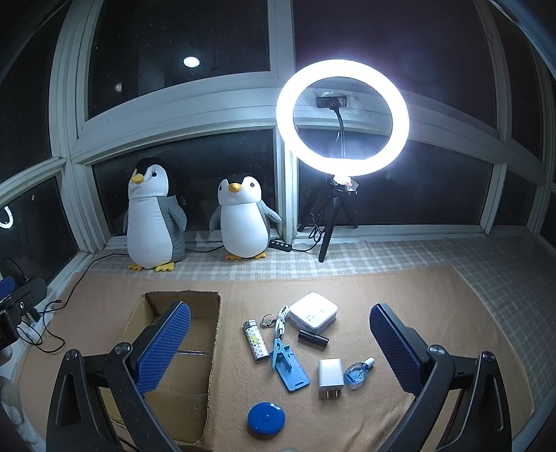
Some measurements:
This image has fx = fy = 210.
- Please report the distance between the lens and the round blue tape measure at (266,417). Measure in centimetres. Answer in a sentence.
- The round blue tape measure at (266,417) lies at roughly 21.2 centimetres from the camera.
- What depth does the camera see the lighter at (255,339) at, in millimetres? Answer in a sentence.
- The distance between the lens and the lighter at (255,339) is 331 millimetres.
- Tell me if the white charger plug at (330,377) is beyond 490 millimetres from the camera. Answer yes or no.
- No.
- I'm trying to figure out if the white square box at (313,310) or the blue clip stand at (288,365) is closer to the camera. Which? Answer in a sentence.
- Looking at the white square box at (313,310) and the blue clip stand at (288,365), what sits nearer the lens is the blue clip stand.
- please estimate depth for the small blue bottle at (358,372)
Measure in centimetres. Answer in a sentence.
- Relative to the camera, the small blue bottle at (358,372) sits at a depth of 26.6 centimetres.
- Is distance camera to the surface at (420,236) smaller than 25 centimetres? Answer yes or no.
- No.
